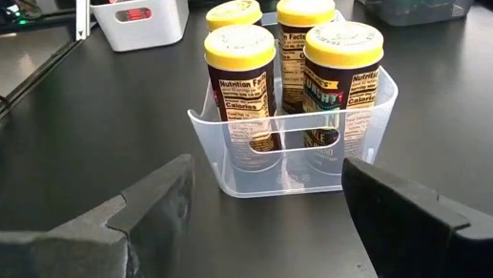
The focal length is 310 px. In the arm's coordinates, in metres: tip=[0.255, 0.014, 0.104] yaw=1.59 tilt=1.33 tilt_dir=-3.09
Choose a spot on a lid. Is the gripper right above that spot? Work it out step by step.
Lid: at (238, 45)
Where the gripper would land: below the image
Gap right in the image ~ -0.013 m
Gap up in the image ~ 0.124 m
Image right, in the arm's axes = (cos(yaw), sin(yaw)) = (cos(1.59), sin(1.59)) = (-0.019, 1.000)
Image up, in the arm's axes = (-sin(yaw), cos(yaw)) = (-1.000, -0.019)
Move = gap right * image right + gap up * image up = -0.013 * (-0.019, 1.000) + 0.124 * (-1.000, -0.019) = (-0.124, -0.015) m
New position = tip + move = (0.255, 0.014) + (-0.124, -0.015) = (0.131, -0.001) m
Distance to move = sqrt((-0.124)**2 + (-0.015)**2) = 0.125 m
Lined up (within 0.02 m)? 0.125 >= 0.02, so no
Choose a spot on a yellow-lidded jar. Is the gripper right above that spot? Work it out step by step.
Yellow-lidded jar: at (238, 11)
Where the gripper would land: below the image
Gap right in the image ~ -0.013 m
Gap up in the image ~ 0.197 m
Image right, in the arm's axes = (cos(yaw), sin(yaw)) = (cos(1.59), sin(1.59)) = (-0.019, 1.000)
Image up, in the arm's axes = (-sin(yaw), cos(yaw)) = (-1.000, -0.019)
Move = gap right * image right + gap up * image up = -0.013 * (-0.019, 1.000) + 0.197 * (-1.000, -0.019) = (-0.197, -0.017) m
New position = tip + move = (0.255, 0.014) + (-0.197, -0.017) = (0.058, -0.003) m
Distance to move = sqrt((-0.197)**2 + (-0.017)**2) = 0.198 m
Lined up (within 0.02 m)? 0.198 >= 0.02, so no
